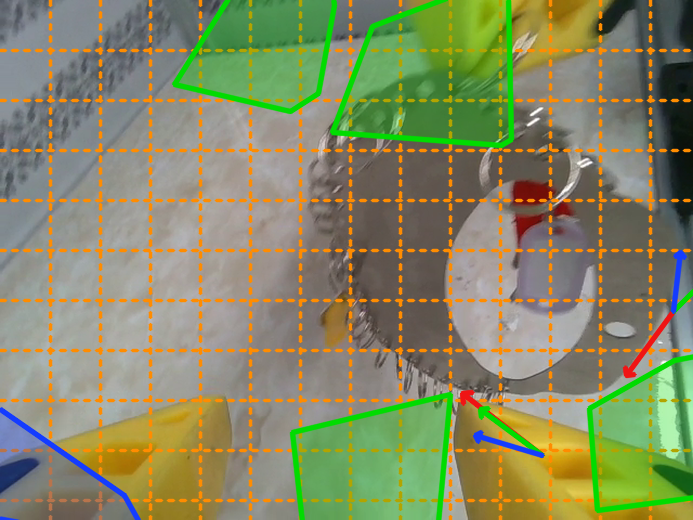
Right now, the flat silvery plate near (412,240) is 6 cm from the gripper tips.
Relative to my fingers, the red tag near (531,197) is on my right.
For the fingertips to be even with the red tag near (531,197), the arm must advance 5 cm.
